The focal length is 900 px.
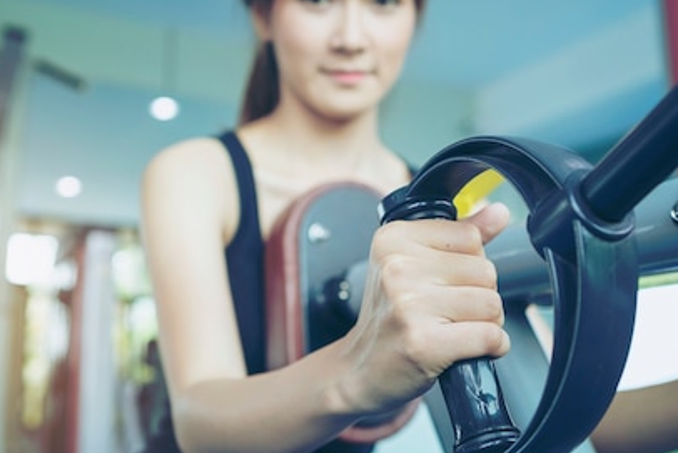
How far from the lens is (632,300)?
0.26 metres

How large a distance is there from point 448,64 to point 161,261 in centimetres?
235

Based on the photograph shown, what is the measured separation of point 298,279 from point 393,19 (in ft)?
0.81

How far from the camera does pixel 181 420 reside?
0.52 m

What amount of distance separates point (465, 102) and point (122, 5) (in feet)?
3.61

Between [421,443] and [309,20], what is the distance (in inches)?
103

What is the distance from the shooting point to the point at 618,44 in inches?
129

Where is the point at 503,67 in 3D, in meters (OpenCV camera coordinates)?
(0.56, -0.54, 3.11)

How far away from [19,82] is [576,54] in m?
2.01

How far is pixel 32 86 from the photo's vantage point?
2.86 m

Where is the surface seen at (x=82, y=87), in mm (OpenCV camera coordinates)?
(-739, -400, 2561)

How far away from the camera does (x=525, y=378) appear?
44 centimetres

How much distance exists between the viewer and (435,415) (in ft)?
1.52

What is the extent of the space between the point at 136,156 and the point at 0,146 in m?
0.40

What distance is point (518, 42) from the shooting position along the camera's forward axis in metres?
2.97

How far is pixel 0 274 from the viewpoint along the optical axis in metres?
2.70

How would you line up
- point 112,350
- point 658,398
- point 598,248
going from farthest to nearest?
point 112,350 > point 658,398 > point 598,248

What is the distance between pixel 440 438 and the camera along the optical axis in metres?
0.46

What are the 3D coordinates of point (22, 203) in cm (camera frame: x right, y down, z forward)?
(-99, -7, 277)

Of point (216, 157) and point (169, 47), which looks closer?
point (216, 157)

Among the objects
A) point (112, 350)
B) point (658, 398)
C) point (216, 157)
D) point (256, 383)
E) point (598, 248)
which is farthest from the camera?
point (112, 350)

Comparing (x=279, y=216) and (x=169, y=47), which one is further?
(x=169, y=47)
